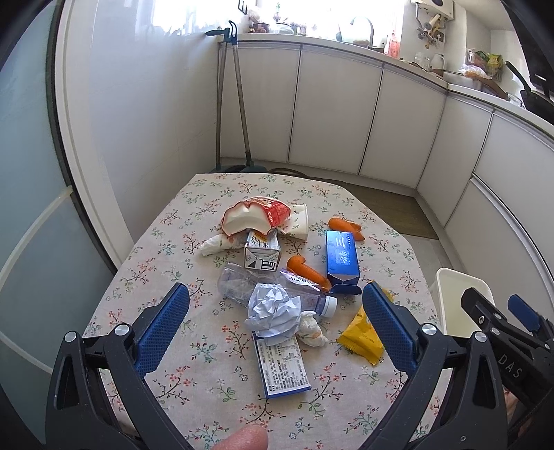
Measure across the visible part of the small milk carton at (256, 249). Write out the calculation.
Physical span ≈ 5.0 cm
Edges: (244, 249), (279, 250)
Apparent span = √((279 − 244)² + (250 − 249)²) = 35 px
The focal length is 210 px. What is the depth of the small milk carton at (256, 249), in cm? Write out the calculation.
Distance from the camera = focal length × physical span ÷ apparent span = 210 × 5.0 ÷ 35 = 30.0 cm
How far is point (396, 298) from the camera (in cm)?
33.5
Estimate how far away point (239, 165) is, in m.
1.018
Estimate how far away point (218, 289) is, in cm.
31.3
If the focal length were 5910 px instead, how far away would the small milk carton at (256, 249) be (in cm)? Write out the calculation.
Distance from the camera = focal length × physical span ÷ apparent span = 5910 × 5.0 ÷ 35 = 844.3 cm
